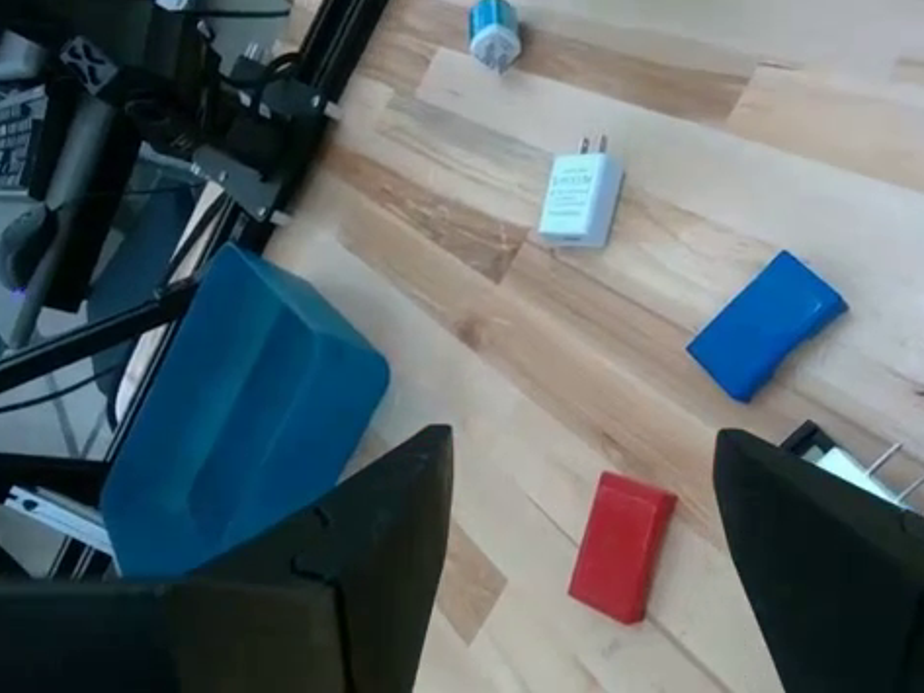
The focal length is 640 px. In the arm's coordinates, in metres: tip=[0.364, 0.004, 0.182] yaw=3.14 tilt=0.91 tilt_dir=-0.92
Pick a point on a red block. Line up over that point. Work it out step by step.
Red block: pixel (631, 508)
Where the gripper would land: (850, 509)
Error right in the picture ≈ -0.090 m
Error up in the picture ≈ 0.004 m
Picture right, in the arm's axes = (cos(yaw), sin(yaw)) = (cos(3.14), sin(3.14)) = (-1.000, 0.002)
Picture up, in the arm's axes = (-sin(yaw), cos(yaw)) = (-0.002, -1.000)
Move = error right × picture right + error up × picture up = -0.090 × (-1.000, 0.002) + 0.004 × (-0.002, -1.000) = (0.090, -0.004) m
Target = tip + move = (0.364, 0.004) + (0.090, -0.004) = (0.454, 0.000) m
Length of the move = √(0.090² + (-0.004)²) = 0.090 m
Already lined up (within 0.02 m)? 0.090 ≥ 0.02, so no
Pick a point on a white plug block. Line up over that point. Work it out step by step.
White plug block: pixel (585, 184)
Where the gripper would land: (850, 509)
Error right in the picture ≈ -0.102 m
Error up in the picture ≈ 0.176 m
Picture right, in the arm's axes = (cos(yaw), sin(yaw)) = (cos(3.14), sin(3.14)) = (-1.000, 0.002)
Picture up, in the arm's axes = (-sin(yaw), cos(yaw)) = (-0.002, -1.000)
Move = error right × picture right + error up × picture up = -0.102 × (-1.000, 0.002) + 0.176 × (-0.002, -1.000) = (0.102, -0.176) m
Target = tip + move = (0.364, 0.004) + (0.102, -0.176) = (0.466, -0.172) m
Length of the move = √(0.102² + (-0.176)²) = 0.203 m
Already lined up (within 0.02 m)? 0.203 ≥ 0.02, so no
